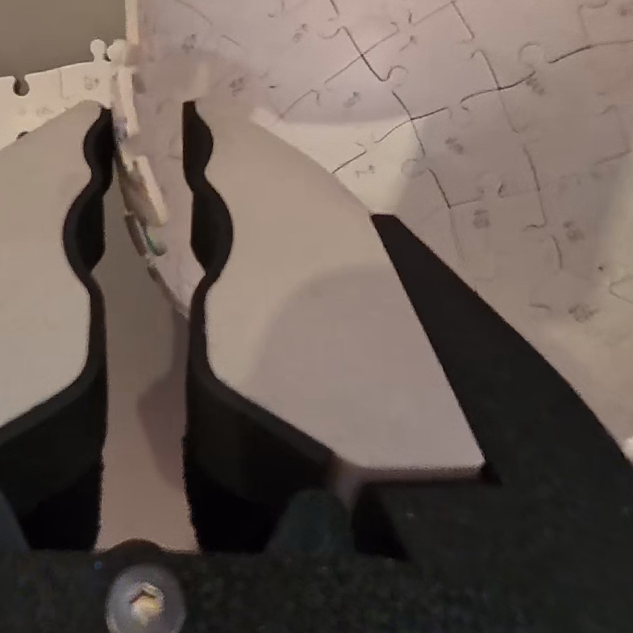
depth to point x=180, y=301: 13.0 cm
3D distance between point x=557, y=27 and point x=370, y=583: 14.4 cm
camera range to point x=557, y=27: 15.9 cm
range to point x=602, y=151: 16.4 cm
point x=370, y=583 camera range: 5.9 cm
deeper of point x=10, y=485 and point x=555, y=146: point x=555, y=146
